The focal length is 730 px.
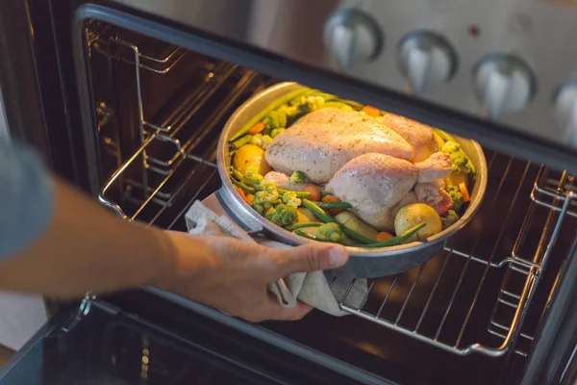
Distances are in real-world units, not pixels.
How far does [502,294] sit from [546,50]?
606 mm

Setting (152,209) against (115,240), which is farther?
(152,209)

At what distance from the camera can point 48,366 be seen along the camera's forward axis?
1138 millimetres

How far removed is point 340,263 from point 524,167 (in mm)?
510

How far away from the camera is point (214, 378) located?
115 cm

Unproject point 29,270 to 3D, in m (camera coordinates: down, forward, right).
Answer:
(0.07, 0.61, -0.22)

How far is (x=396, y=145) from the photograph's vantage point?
106 cm

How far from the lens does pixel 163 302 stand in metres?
1.23

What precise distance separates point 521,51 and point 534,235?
2.15ft

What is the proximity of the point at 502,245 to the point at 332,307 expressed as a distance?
1.21ft

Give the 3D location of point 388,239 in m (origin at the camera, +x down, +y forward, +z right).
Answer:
(0.07, 1.02, 0.14)

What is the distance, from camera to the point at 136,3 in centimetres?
80

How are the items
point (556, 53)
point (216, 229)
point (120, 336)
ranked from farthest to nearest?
point (120, 336) > point (216, 229) > point (556, 53)

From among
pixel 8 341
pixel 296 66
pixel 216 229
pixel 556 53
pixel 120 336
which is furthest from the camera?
pixel 8 341

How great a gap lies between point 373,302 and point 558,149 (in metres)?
0.50

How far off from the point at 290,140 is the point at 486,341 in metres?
0.44

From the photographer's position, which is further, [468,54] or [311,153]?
[311,153]

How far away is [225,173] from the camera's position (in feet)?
3.44

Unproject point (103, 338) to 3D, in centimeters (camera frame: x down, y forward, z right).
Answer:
(24, 118, -30)

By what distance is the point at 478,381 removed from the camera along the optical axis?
3.67 feet

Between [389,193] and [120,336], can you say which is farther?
[120,336]

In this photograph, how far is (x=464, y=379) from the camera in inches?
44.3

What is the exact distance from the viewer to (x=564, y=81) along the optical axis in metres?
0.65
